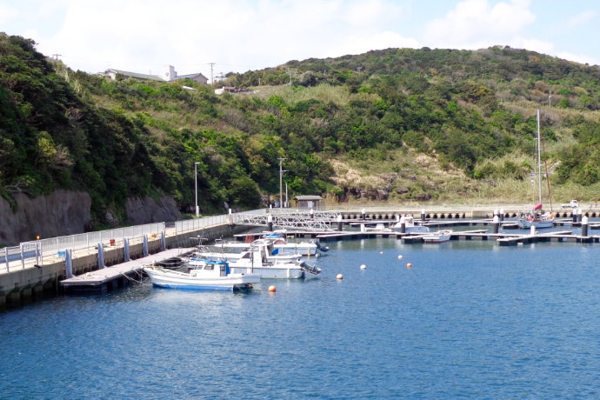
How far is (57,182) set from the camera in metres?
52.4

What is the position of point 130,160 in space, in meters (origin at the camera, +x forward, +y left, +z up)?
(69.81, 18.13, 4.24)

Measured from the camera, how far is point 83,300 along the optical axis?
36906 mm

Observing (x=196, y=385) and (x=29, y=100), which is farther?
(x=29, y=100)

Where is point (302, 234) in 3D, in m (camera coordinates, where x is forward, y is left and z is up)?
(72.50, -0.24, -3.82)

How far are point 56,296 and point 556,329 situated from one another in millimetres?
27074

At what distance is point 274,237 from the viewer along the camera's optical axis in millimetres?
61344

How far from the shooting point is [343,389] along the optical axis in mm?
23438

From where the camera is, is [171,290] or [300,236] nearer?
[171,290]

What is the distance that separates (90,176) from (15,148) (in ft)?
41.3

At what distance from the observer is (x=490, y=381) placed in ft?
79.3

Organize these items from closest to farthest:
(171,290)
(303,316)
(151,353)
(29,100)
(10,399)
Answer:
(10,399) → (151,353) → (303,316) → (171,290) → (29,100)

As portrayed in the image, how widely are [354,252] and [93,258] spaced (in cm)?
2599

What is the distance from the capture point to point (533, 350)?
27.6m

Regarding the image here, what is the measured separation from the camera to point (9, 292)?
33.7 meters

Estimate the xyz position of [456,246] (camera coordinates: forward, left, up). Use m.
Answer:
(64.75, -15.61, -4.63)

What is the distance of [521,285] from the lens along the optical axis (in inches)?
1666

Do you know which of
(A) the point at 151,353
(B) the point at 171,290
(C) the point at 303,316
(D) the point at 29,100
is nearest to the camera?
(A) the point at 151,353

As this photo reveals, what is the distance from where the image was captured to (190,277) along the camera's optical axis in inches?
1588

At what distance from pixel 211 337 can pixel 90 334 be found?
18.4ft

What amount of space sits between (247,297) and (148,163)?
41.2m

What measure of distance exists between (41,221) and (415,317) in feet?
96.7
